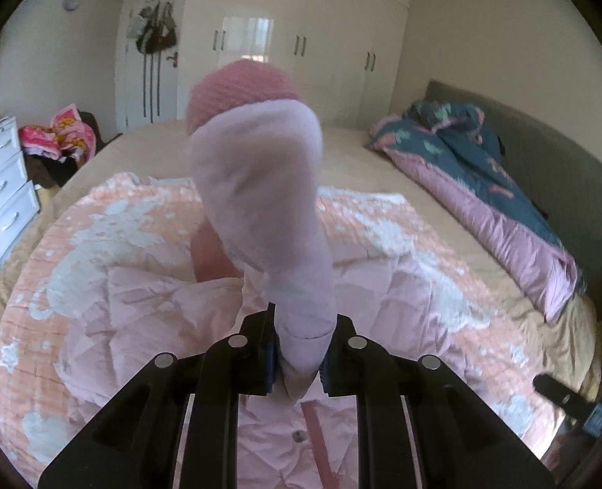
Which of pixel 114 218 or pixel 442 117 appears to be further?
pixel 442 117

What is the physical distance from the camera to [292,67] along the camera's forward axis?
1.941m

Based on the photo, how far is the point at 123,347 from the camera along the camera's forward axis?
0.216 m

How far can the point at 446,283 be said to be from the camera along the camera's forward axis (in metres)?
0.448

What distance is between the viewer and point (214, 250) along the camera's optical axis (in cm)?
36.5

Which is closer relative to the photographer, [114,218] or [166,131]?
[114,218]

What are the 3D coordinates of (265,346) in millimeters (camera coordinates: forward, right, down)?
(76, -12, 35)

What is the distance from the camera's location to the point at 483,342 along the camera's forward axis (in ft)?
1.069

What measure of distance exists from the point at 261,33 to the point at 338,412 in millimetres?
2655

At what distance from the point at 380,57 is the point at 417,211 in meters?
2.385

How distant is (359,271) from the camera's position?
357mm

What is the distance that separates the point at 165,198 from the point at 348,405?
0.567m

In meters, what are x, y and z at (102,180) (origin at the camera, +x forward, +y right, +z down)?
(0.562, -0.644, -0.204)

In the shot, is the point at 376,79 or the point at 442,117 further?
the point at 376,79

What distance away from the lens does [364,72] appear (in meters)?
2.080

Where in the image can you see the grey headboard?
(551, 146)

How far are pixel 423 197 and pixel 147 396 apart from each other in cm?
94.5

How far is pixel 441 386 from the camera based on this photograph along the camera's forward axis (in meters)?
0.053

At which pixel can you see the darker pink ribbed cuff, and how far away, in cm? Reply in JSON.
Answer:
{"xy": [242, 91], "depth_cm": 4.3}
